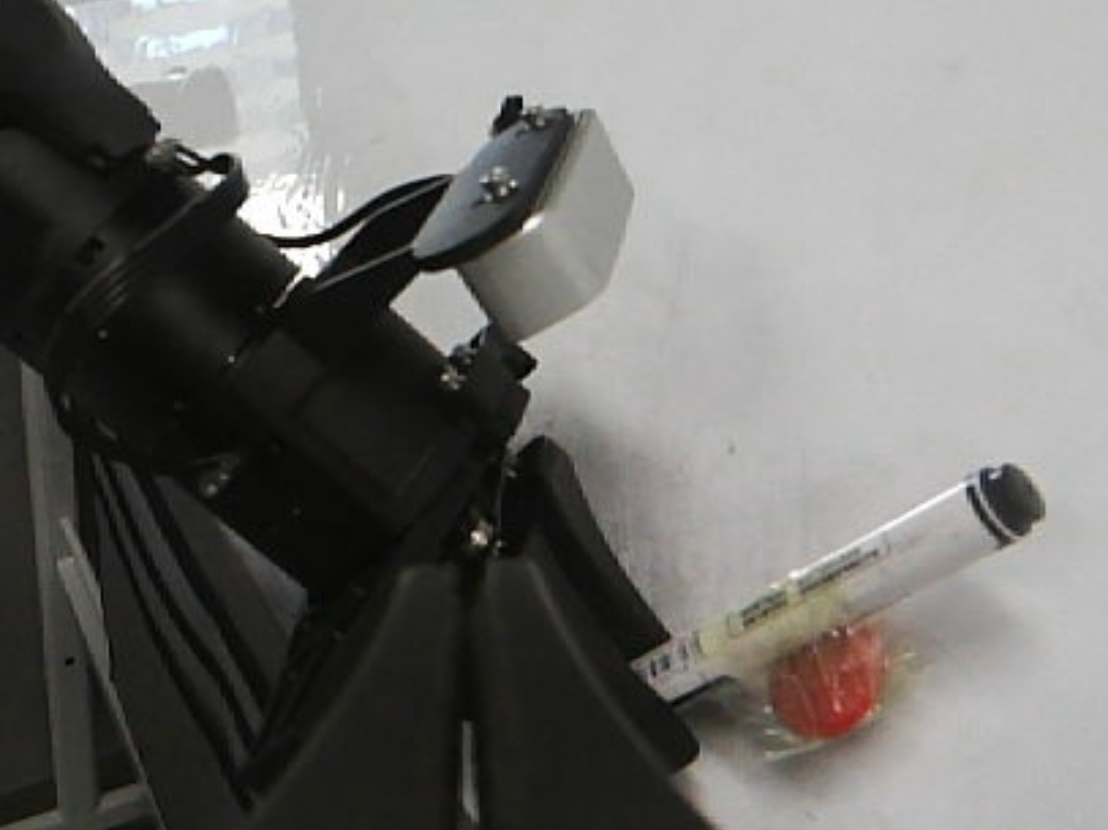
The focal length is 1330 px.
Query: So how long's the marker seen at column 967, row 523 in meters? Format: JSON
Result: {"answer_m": 0.098}
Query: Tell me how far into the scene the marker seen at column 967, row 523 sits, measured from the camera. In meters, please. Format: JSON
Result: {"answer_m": 0.277}
